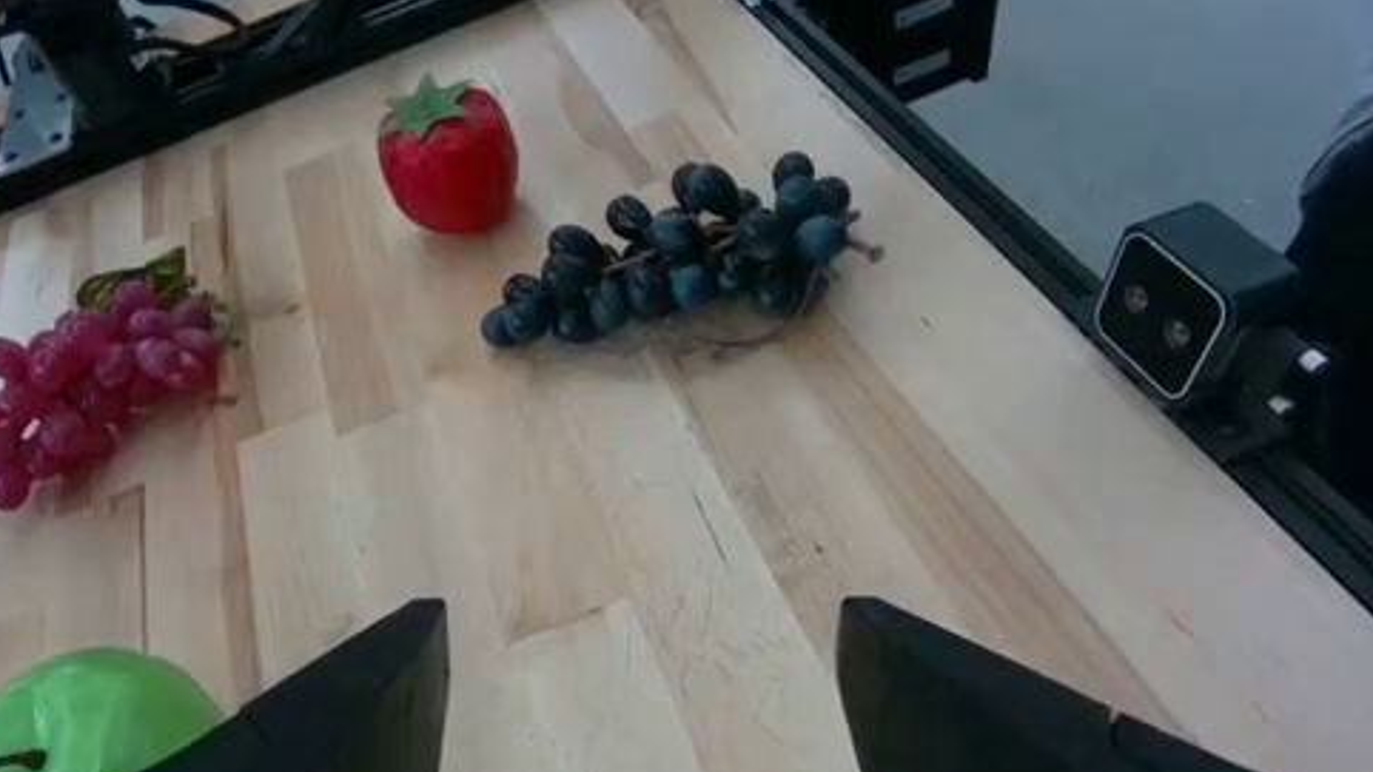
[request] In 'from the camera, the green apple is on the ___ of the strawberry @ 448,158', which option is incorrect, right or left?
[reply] Right.
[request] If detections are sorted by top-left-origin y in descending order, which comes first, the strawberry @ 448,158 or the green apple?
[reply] The green apple.
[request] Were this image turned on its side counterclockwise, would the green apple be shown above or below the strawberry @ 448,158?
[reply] Below.
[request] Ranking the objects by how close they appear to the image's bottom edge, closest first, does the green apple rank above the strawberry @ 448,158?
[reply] Yes.
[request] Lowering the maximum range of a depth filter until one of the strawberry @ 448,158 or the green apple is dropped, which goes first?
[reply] The strawberry.
